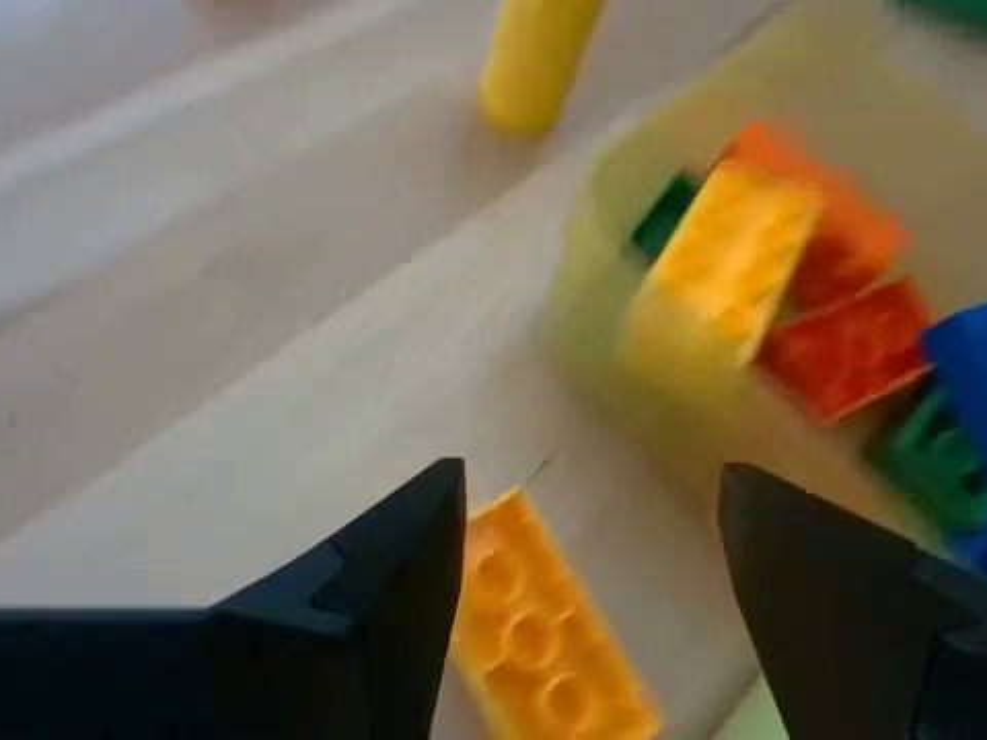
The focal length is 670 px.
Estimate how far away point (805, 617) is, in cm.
7.8
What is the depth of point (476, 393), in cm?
19.4
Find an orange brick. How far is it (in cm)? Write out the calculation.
Location: (541, 630)
Opposite edges: (467, 685), (594, 606)
Size in pixels = √((594 - 467)² + (685 - 606)²) = 150 px
Actual size ≈ 3.4 cm
Distance from the camera = focal length · actual size / size in pixels = 670 · 3.4 / 150 = 15.2 cm
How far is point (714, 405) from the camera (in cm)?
16.5
